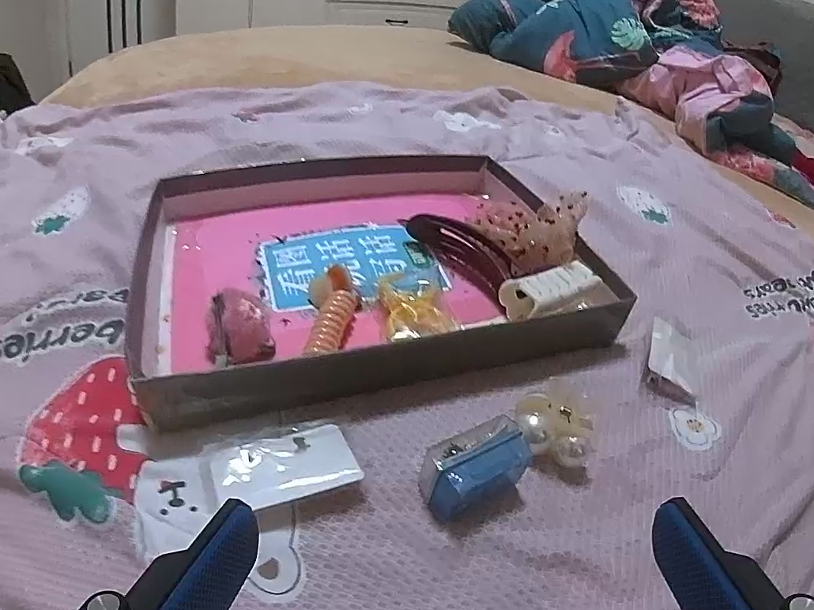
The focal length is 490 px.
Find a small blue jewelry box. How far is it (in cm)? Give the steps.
Location: (485, 459)
Edge pixels: (422, 491), (525, 440)
Size in the image = √((525 - 422)² + (491 - 440)²) = 115 px
Real size ≈ 5.0 cm
Depth = focal length · real size / size in the image = 490 · 5.0 / 115 = 21.3 cm
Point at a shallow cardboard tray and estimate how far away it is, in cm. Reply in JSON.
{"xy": [178, 398], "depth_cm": 20.2}
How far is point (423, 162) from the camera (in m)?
0.414
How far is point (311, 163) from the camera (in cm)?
37.3
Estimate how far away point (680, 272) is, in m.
0.403
